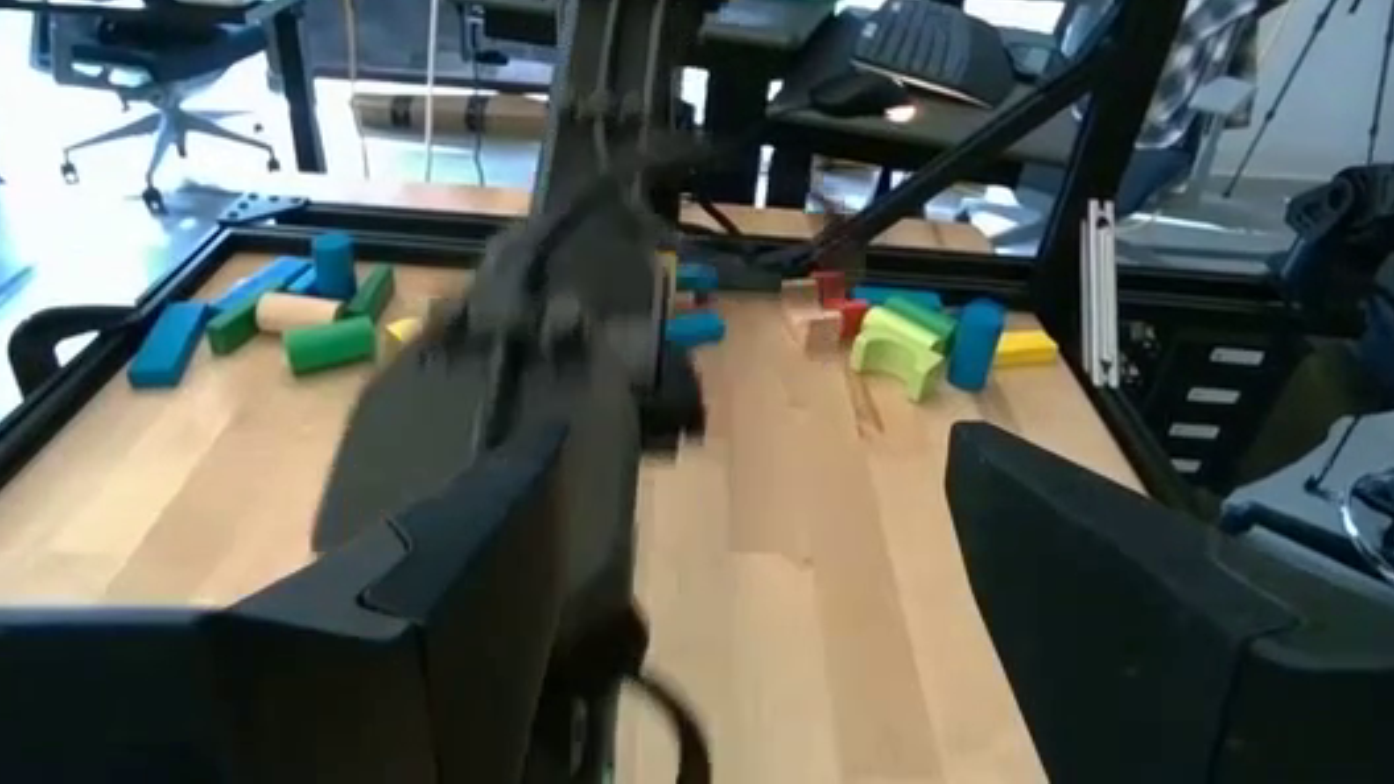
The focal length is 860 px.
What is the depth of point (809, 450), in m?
0.571
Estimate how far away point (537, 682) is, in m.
0.089
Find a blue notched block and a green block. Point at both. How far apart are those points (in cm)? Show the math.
Blue notched block: at (170, 344), depth ~ 59.8 cm
Green block: at (341, 344), depth ~ 60.1 cm
Difference across the image ~ 12.1 cm
Depth difference = 60.1 - 59.8 = 0.3 cm
Total distance = sqrt(difference across the image**2 + depth difference**2) = sqrt(12.1**2 + 0.3**2) = 12.1 cm
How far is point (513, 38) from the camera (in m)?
1.071
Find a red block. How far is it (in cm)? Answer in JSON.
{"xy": [851, 307], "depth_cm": 68.1}
